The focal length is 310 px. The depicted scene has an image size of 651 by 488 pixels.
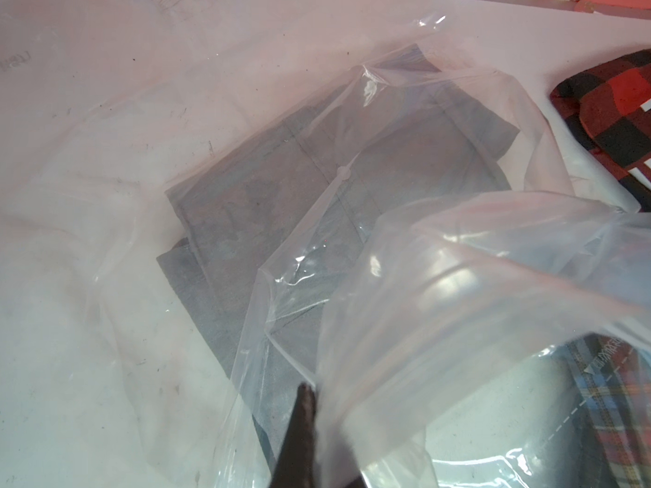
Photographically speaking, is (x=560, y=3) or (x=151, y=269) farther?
(x=560, y=3)

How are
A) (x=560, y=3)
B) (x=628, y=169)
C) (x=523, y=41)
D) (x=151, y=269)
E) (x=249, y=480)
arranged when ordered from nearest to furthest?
(x=249, y=480) < (x=151, y=269) < (x=628, y=169) < (x=523, y=41) < (x=560, y=3)

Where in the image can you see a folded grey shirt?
(300, 185)

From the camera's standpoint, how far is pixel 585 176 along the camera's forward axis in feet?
1.094

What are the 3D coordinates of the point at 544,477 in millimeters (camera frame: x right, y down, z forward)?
(165, 166, 253)

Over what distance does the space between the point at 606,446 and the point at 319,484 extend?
286mm

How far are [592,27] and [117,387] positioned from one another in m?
0.624

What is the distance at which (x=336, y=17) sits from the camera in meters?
0.339

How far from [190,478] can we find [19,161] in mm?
294

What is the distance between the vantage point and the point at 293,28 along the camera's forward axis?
1.081 ft

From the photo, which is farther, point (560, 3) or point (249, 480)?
point (560, 3)

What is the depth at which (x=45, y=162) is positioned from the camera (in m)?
0.269

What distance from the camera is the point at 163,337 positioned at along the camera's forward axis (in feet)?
0.830

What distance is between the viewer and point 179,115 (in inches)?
11.55

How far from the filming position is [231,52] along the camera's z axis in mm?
315

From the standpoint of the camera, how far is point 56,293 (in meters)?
0.249

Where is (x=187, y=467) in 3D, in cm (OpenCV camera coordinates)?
(-10.5, 15.7, 23.8)

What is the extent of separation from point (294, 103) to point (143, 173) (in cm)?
15.9
